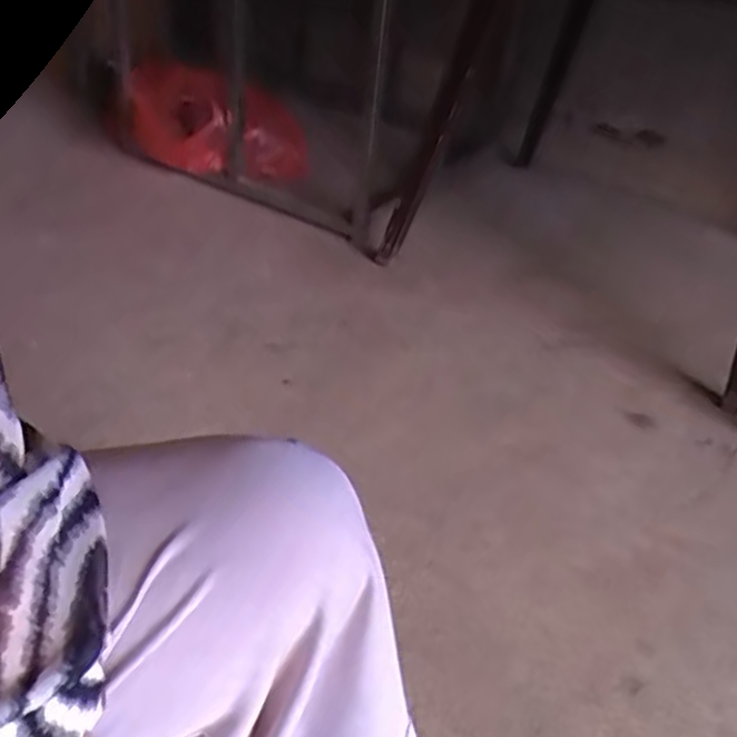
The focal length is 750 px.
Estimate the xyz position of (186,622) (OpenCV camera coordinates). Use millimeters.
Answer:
(-82, 114, 337)

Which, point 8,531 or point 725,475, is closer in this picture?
point 8,531

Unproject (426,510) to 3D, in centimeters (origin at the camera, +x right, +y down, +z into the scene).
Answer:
(7.5, 18.1, 95.7)

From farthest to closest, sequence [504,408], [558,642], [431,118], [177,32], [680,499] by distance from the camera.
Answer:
[177,32] → [431,118] → [504,408] → [680,499] → [558,642]

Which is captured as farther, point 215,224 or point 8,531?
point 215,224

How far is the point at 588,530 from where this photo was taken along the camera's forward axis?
3.098 feet

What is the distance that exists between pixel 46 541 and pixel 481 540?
26.38 inches

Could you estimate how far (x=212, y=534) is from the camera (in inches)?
13.52

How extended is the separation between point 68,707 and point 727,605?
30.80 inches

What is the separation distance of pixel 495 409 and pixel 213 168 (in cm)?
75.3

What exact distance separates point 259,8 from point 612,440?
3.806ft

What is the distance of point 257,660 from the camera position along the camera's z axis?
1.133 feet

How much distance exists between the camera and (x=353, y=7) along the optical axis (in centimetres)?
128.0

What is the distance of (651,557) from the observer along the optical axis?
952mm

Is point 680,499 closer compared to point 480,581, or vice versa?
point 480,581

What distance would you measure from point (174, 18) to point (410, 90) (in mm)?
690

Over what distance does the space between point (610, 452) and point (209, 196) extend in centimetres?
88.7

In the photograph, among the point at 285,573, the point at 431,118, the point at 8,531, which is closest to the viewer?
the point at 8,531

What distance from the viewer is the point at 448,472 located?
3.350ft

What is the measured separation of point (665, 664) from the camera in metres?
0.80

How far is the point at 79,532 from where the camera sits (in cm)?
34.1

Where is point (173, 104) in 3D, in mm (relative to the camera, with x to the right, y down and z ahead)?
(-392, -531, 1507)

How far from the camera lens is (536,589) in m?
0.87
